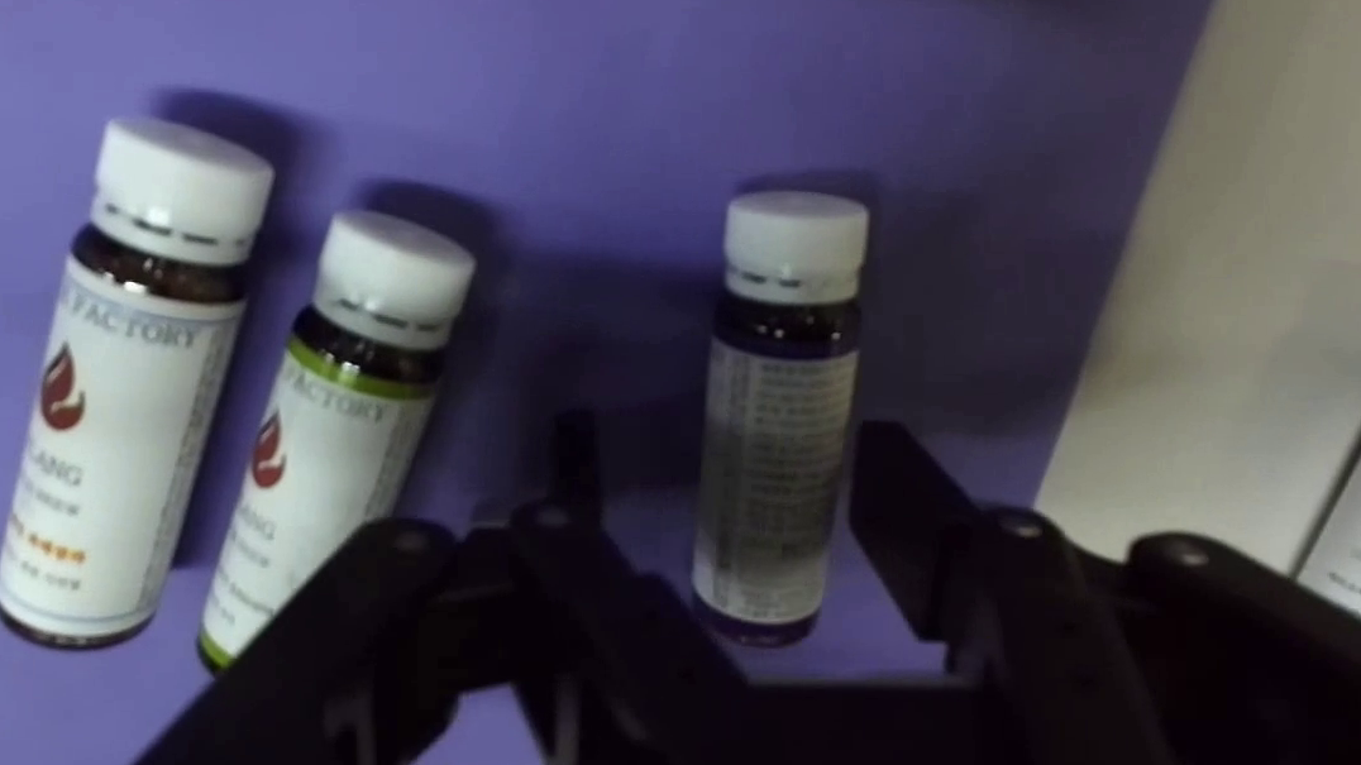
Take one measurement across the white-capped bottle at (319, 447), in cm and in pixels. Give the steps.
Actual size ≈ 2.4 cm
Edge pixels: (259, 428), (405, 476)
Size in pixels = √((405 − 259)² + (476 − 428)²) = 154 px
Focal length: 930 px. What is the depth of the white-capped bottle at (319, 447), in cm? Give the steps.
Depth = focal length × actual size / size in pixels = 930 × 2.4 / 154 = 14.5 cm
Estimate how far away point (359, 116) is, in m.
0.144
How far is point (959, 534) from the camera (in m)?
0.129
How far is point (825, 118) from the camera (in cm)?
15.9
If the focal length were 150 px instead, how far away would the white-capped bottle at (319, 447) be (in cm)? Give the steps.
Depth = focal length × actual size / size in pixels = 150 × 2.4 / 154 = 2.3 cm
